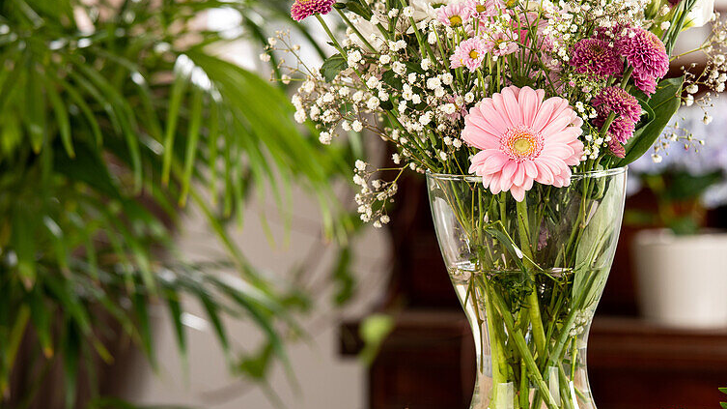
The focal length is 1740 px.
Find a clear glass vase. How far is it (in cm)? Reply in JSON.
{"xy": [530, 300], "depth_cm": 136.3}
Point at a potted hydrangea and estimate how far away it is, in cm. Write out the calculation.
Position in the image: (683, 204)
Endpoints: (675, 324), (719, 96)
Size in pixels = sqrt((719 - 675)**2 + (324 - 96)**2) = 232 px
Actual size ~ 33.7 cm
Depth = focal length * actual size / size in pixels = 1740 * 33.7 / 232 = 252.8 cm
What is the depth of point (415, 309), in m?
2.800
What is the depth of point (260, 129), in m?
1.774
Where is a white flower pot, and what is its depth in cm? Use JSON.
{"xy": [689, 277], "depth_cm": 251.8}
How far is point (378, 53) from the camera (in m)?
1.371
